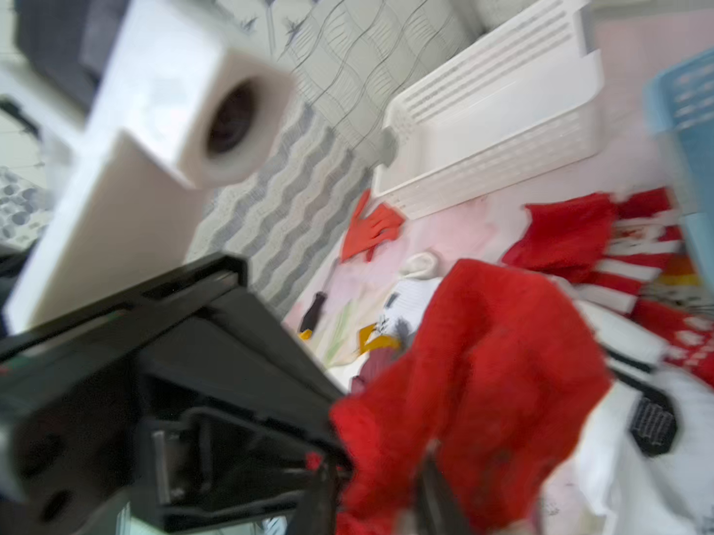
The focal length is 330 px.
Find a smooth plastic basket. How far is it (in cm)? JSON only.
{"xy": [497, 119], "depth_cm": 50.7}
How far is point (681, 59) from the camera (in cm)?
36.2
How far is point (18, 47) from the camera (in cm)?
6.7
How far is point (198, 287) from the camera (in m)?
0.118
